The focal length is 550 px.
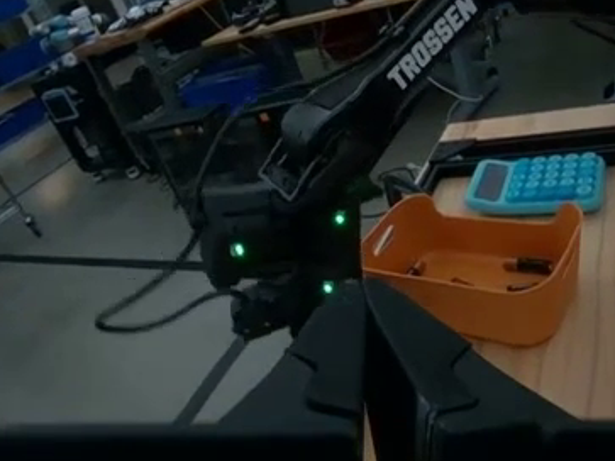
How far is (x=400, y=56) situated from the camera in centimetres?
40.8

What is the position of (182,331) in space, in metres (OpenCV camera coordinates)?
(-0.505, 0.404, 2.216)

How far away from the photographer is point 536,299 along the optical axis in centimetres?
46.9

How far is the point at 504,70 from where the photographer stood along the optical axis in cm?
314.1

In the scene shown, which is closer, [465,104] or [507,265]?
[507,265]

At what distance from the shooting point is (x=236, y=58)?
3.43 meters

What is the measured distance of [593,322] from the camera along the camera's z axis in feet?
1.64

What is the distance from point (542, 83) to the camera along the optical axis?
2.80 m

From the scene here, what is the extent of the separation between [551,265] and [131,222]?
10.073 feet

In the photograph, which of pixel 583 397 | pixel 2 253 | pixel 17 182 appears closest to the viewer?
pixel 583 397

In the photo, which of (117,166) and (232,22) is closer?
(232,22)

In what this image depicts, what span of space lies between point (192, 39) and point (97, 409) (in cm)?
240.7

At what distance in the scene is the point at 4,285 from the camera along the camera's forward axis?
321.9cm

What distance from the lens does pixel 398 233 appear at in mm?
629

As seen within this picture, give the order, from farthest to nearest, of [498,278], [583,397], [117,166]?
[117,166]
[498,278]
[583,397]

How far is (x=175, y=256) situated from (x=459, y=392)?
280.4cm

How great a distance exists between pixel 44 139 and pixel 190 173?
234.5 cm

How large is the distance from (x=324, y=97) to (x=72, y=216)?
3730 mm

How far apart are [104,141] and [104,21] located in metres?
0.82

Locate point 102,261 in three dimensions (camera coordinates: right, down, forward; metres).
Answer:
(-1.136, 0.172, 3.028)

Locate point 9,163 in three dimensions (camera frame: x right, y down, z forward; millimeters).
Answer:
(-2470, -555, 4471)

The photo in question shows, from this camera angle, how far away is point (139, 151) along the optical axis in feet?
12.03

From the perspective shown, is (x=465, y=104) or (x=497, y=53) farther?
(x=497, y=53)
